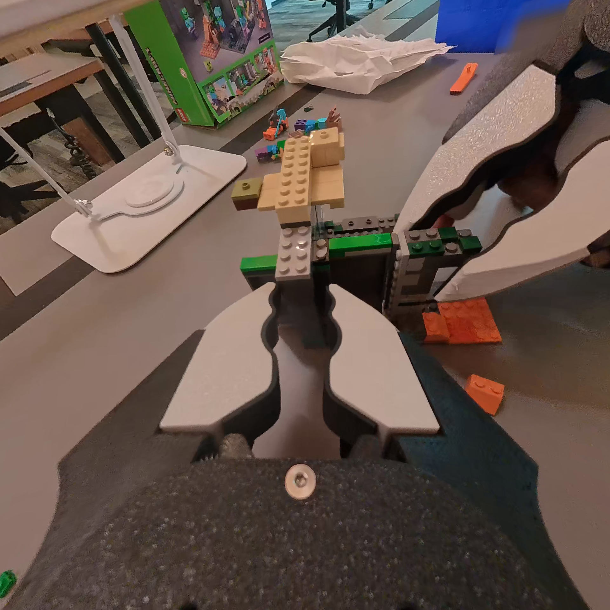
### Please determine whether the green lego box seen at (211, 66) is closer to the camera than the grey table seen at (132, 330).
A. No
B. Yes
A

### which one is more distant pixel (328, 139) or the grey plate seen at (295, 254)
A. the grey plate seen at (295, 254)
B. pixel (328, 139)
B

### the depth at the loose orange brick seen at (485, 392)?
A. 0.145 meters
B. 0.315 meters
A

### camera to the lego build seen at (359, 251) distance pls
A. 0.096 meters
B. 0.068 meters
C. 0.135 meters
C

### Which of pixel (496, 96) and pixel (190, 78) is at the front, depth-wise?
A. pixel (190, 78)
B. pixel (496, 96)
B

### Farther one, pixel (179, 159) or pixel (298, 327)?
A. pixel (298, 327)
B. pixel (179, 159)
B

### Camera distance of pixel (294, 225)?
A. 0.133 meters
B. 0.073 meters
A

